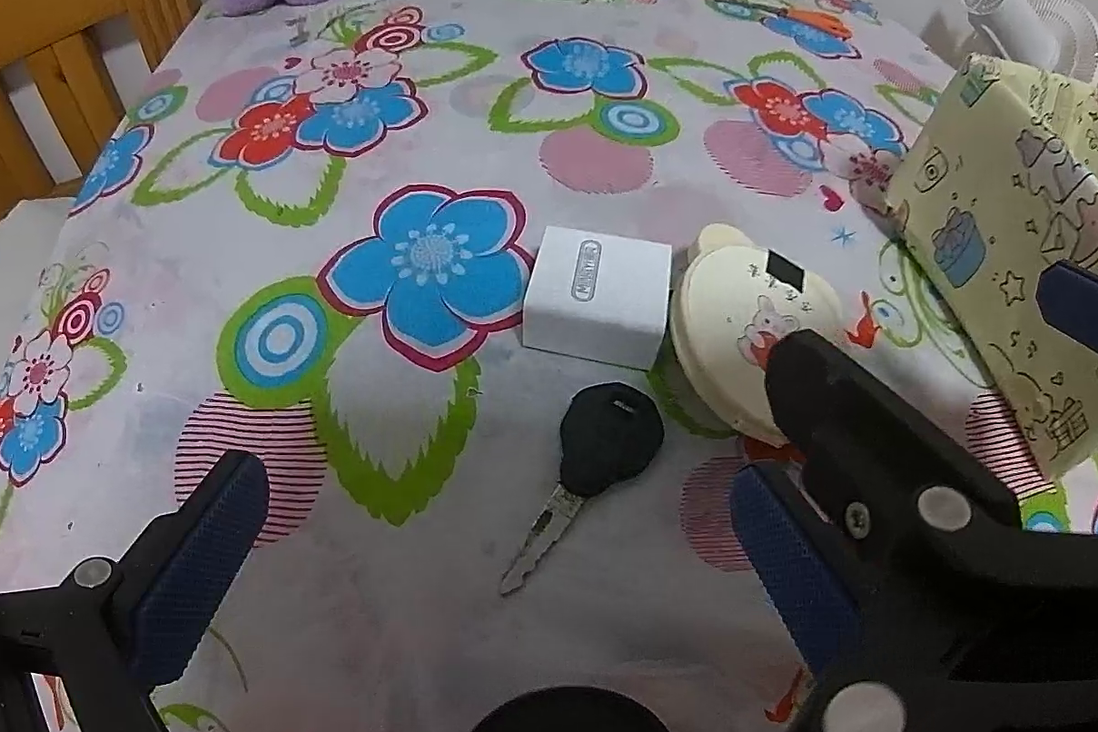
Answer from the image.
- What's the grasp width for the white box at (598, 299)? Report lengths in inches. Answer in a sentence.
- The white box at (598, 299) is approximately 1.8 in in width.
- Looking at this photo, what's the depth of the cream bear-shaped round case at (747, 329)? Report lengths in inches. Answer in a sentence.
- The range from the camera to the cream bear-shaped round case at (747, 329) is 6.6 in.
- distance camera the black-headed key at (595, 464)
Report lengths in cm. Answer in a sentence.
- Looking through the camera, the black-headed key at (595, 464) is about 15.9 cm away.
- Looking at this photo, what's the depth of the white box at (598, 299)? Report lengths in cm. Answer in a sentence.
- The white box at (598, 299) is at a depth of 17.4 cm.
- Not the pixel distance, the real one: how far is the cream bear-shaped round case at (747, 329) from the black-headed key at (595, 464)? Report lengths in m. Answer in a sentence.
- Measured point to point, the cream bear-shaped round case at (747, 329) and the black-headed key at (595, 464) are 0.066 m apart.
